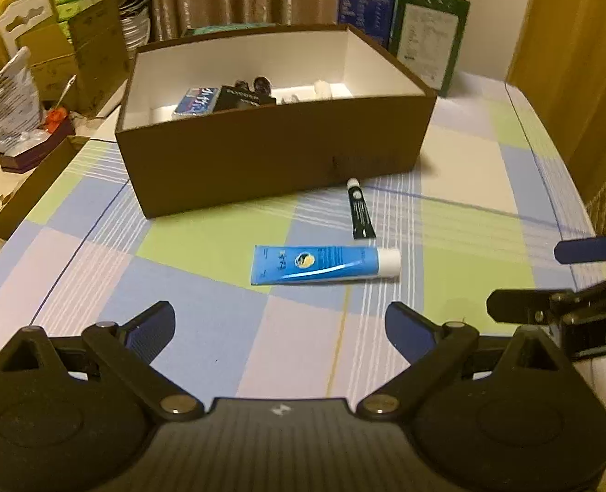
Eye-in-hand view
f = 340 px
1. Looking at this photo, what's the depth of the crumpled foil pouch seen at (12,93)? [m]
Around 0.732 metres.
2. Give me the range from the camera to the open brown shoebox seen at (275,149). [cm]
I'd estimate 33.6 centimetres.
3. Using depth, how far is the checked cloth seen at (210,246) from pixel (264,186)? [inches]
Close to 3.5 inches.
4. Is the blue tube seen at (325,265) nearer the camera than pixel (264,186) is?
yep
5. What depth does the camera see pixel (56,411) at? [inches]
It's about 1.9 inches away.
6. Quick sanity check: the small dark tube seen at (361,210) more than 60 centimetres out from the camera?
nope
